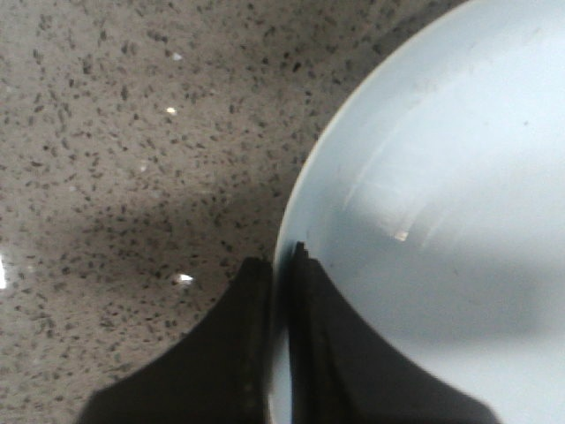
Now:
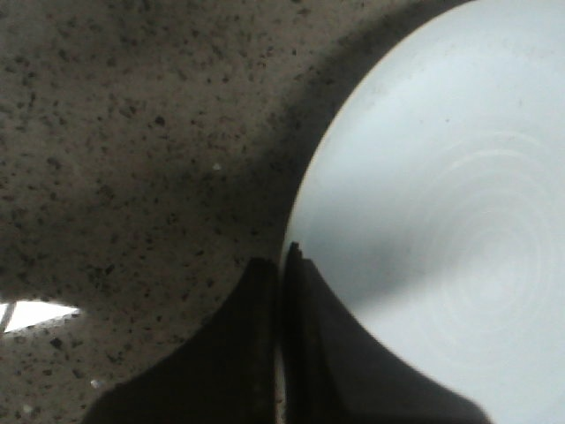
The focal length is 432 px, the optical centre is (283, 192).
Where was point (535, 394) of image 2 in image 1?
out of view
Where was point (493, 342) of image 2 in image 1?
out of view
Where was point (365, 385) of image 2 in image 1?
on the gripper
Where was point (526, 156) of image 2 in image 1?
out of view
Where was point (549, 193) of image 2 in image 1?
out of view
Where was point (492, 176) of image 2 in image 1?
out of view
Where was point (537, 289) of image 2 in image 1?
out of view
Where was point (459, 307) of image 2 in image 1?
out of view
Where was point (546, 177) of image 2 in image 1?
out of view
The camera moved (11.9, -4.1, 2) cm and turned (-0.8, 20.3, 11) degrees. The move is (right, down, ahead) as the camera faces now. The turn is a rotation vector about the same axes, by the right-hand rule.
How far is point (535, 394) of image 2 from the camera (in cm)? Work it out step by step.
Same point in image 1: out of view, so can't triangulate
Depth by eye ≈ 18.4 cm
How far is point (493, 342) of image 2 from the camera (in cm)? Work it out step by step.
Same point in image 1: out of view, so can't triangulate
Depth by eye ≈ 17.4 cm
